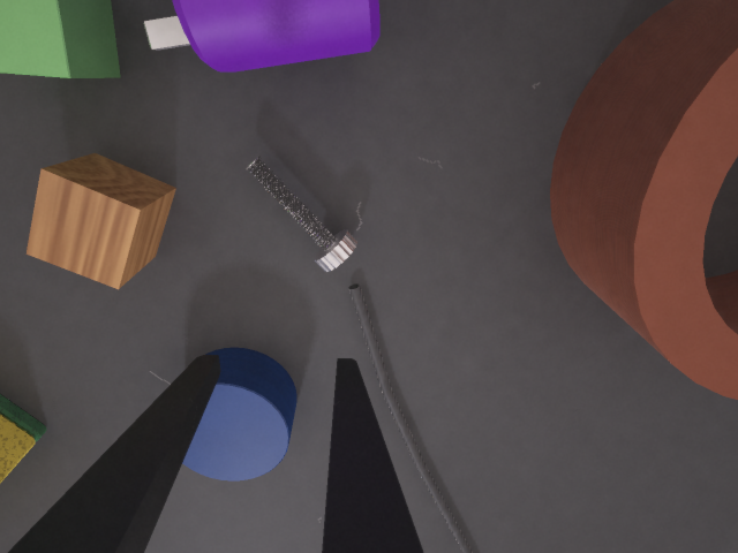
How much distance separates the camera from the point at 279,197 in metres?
0.135

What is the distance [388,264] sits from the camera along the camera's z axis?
6.07 inches

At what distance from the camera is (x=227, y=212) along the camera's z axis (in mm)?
145

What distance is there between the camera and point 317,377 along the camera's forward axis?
17.3cm

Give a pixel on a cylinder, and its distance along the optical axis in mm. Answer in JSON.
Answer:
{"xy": [245, 418], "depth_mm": 152}

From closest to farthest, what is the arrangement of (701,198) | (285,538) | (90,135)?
(701,198) < (90,135) < (285,538)

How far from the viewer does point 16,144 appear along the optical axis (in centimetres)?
13.5

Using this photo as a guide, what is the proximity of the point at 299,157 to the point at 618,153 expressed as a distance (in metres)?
0.086

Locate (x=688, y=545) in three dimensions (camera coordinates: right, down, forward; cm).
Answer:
(14.8, 12.5, 21.5)

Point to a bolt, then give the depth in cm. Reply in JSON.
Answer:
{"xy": [307, 220], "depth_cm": 13.8}

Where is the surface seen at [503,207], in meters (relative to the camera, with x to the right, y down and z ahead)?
(0.043, -0.022, 0.147)

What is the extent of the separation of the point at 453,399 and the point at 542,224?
7.5cm

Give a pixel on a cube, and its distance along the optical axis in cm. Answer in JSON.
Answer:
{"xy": [98, 218], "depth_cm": 11.9}

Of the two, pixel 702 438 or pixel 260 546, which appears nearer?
pixel 702 438

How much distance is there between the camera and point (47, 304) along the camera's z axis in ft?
0.517

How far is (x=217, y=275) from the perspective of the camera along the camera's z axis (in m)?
0.155

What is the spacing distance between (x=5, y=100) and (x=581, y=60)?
0.168 meters

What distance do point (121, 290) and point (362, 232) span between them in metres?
0.088

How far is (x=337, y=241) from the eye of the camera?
14.0 centimetres
